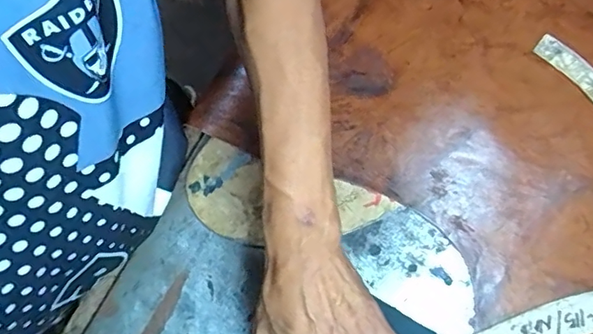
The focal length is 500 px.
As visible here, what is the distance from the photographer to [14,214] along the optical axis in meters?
0.278

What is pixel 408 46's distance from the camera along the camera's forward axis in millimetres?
488

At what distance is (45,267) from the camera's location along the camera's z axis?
0.326m

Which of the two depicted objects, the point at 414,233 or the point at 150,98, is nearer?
the point at 150,98

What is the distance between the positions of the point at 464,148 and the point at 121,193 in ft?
0.992

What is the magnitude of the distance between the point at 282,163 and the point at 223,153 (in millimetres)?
127

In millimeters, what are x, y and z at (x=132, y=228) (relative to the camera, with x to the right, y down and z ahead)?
(-122, 45, 382)

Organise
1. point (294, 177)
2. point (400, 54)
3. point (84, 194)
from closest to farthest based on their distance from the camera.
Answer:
1. point (84, 194)
2. point (294, 177)
3. point (400, 54)

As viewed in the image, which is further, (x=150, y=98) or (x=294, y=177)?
(x=294, y=177)

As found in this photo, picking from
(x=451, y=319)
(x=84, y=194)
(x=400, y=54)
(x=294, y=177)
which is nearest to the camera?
(x=84, y=194)

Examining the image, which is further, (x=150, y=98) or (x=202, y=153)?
(x=202, y=153)

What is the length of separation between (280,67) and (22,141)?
0.525 feet

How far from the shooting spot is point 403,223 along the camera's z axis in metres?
0.450

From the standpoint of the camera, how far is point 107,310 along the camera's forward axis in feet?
1.389

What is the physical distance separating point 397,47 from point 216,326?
0.306 m

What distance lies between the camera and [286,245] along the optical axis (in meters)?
0.358

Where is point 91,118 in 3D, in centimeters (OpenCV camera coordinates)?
(-11.3, -2.7, 27.8)

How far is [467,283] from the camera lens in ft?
1.419

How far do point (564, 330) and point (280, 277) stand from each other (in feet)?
0.810

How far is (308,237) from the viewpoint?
35.5 centimetres

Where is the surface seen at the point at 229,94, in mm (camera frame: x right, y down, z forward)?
(-63, -70, 478)

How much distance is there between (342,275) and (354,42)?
24.5 centimetres

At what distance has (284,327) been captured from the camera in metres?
0.358
